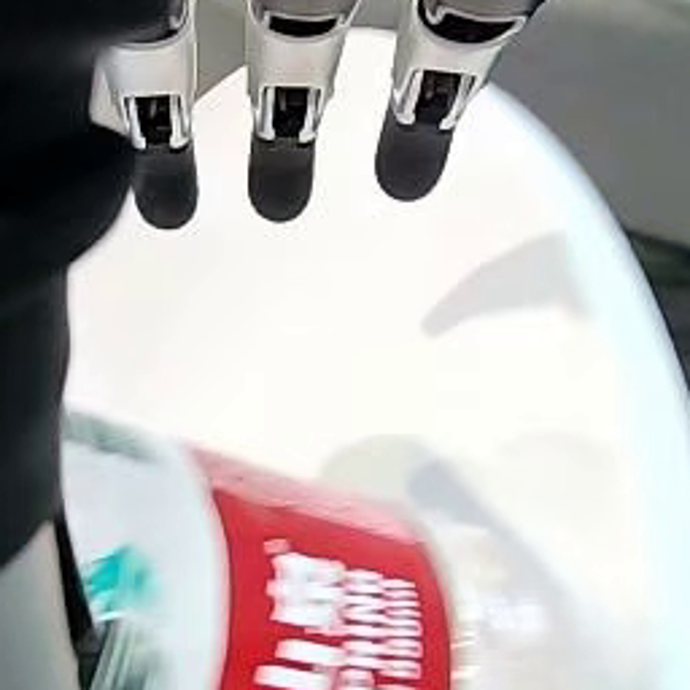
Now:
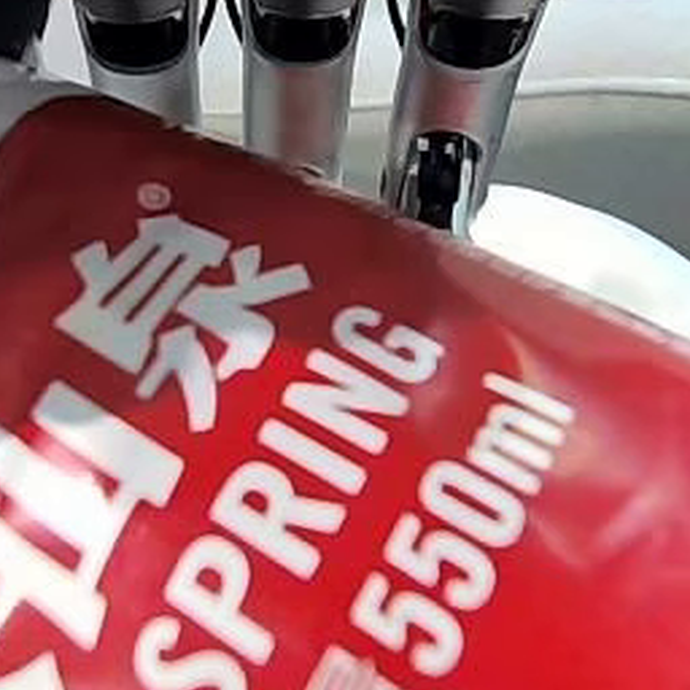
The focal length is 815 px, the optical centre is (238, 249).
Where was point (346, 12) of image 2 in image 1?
on the gripper
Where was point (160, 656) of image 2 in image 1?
out of view
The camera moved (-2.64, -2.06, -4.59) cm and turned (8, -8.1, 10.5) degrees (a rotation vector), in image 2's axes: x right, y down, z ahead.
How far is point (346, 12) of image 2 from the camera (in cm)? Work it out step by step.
In image 1: it moves with the camera, so can't triangulate
Estimated depth ≈ 11.5 cm
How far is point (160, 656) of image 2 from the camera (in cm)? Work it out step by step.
In image 1: out of view, so can't triangulate
Estimated depth ≈ 6.2 cm
